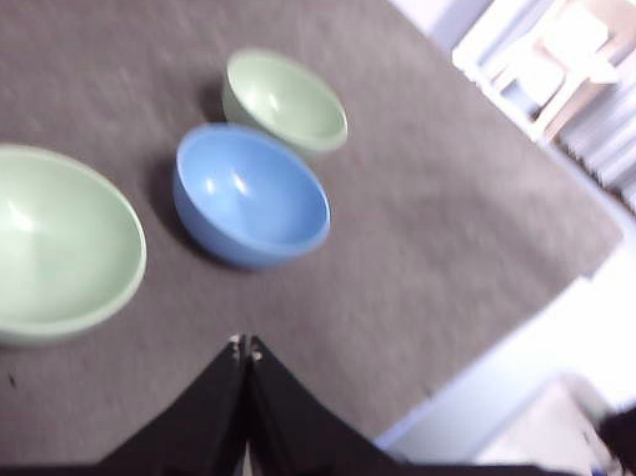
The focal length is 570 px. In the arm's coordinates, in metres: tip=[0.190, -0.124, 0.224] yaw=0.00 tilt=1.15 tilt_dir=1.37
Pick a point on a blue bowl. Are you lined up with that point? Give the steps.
Blue bowl: pixel (251, 195)
Going straight down, the gripper lands: below the image
Error right in the image ≈ 0.103 m
Error up in the image ≈ 0.320 m
Image right, in the arm's axes = (cos(yaw), sin(yaw)) = (cos(0.00), sin(0.00)) = (1.000, 0.000)
Image up, in the arm's axes = (-sin(yaw), cos(yaw)) = (0.000, 1.000)
Move = error right × image right + error up × image up = 0.103 × (1.000, 0.000) + 0.320 × (0.000, 1.000) = (0.103, 0.320) m
New position = tip + move = (0.190, -0.124) + (0.103, 0.320) = (0.293, 0.196) m
Distance to move = √(0.103² + 0.320²) = 0.336 m
Lined up (within 0.02 m)? 0.336 ≥ 0.02, so no
